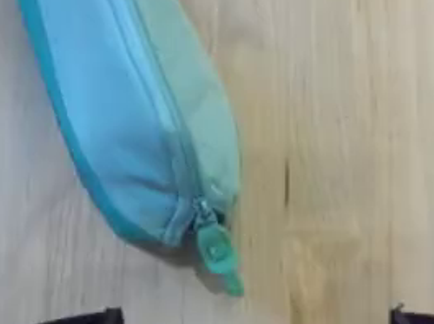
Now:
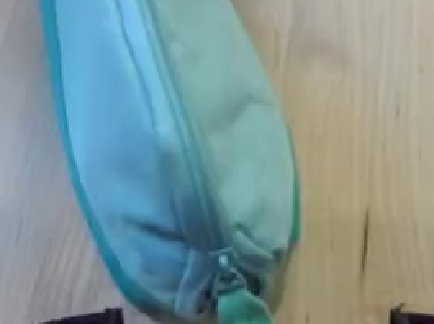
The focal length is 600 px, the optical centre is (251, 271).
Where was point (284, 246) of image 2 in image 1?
[238, 191]
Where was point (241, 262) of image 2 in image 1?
[214, 205]
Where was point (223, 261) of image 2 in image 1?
[204, 204]
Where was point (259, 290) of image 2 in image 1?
[223, 222]
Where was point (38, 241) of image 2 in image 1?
[43, 195]
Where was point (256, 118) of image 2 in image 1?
[213, 101]
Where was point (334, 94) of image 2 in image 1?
[257, 71]
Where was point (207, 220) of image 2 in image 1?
[193, 178]
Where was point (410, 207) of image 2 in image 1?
[316, 157]
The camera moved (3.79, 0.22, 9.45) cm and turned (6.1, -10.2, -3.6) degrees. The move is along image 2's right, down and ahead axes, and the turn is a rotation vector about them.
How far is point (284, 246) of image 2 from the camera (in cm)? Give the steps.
Match in image 1: (238, 191)
Lens distortion: small
With the camera's turn undone = (238, 191) rotated by (-6.1, 10.2, 3.6) degrees = (348, 258)
Disparity in x = 348 - 284 = 64 px
Pixels from centre = 348 - 251 = 97 px
Depth = (focal length * move right - pixels from centre * move ahead) / disparity = (600 * 3.79 - 97 * 9.45) / 64 = (2274 - 916.65) / 64 = 1357.35 / 64 = 21.2 cm
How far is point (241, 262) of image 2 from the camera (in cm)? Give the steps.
Match in image 1: (214, 205)
Lens distortion: small
With the camera's turn undone = (214, 205) rotated by (-6.1, 10.2, 3.6) degrees = (323, 270)
Disparity in x = 323 - 241 = 82 px
Pixels from centre = 323 - 251 = 72 px
Depth = (focal length * move right - pixels from centre * move ahead) / disparity = (600 * 3.79 - 72 * 9.45) / 82 = (2274 - 680.4) / 82 = 1593.6 / 82 = 19.4 cm
